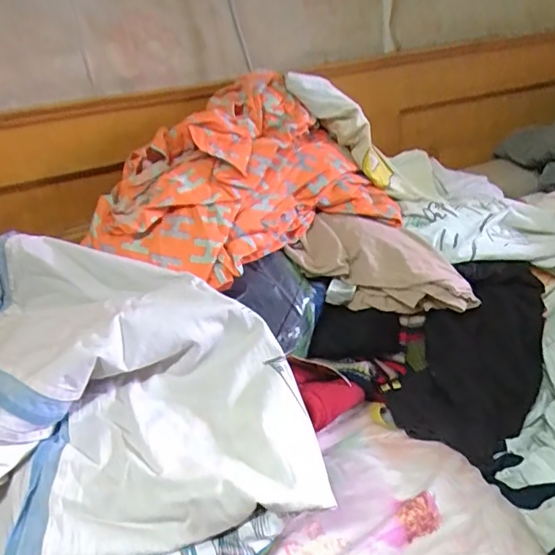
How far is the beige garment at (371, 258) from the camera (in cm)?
71.7
